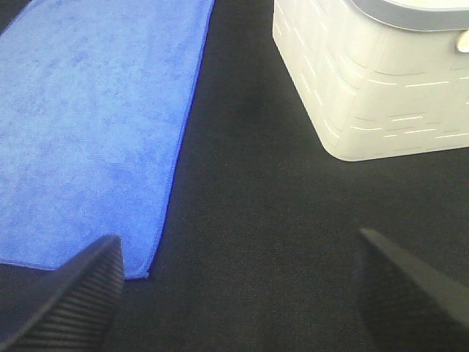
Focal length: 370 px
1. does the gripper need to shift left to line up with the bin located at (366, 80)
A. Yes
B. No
B.
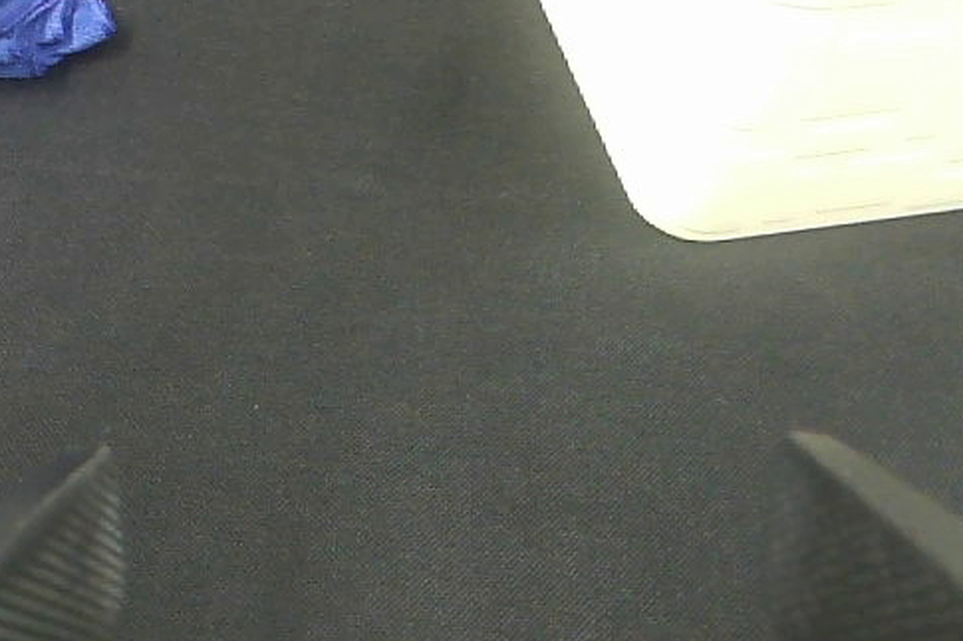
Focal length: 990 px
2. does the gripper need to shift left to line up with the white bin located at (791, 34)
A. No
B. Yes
A.
